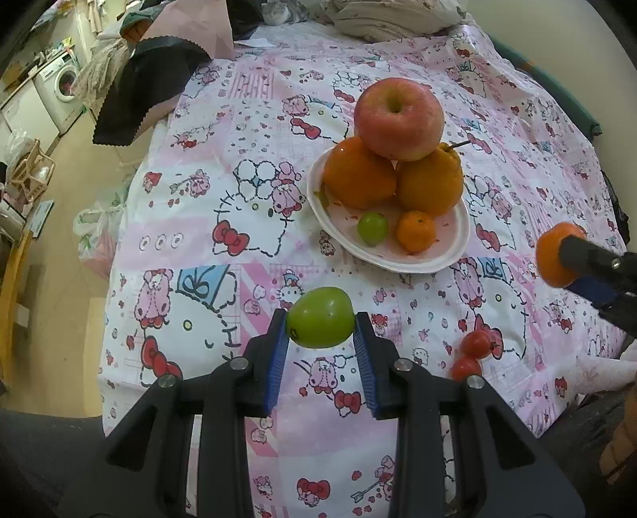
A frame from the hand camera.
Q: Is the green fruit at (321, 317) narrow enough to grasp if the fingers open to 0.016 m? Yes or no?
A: No.
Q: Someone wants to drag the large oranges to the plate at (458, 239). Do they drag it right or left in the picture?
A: Right.
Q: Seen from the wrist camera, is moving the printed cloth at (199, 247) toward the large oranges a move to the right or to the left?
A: Right.
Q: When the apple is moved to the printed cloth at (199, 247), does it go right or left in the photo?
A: Left.
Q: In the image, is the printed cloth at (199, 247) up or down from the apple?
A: Down.
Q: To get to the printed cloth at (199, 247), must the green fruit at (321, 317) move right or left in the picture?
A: Left.
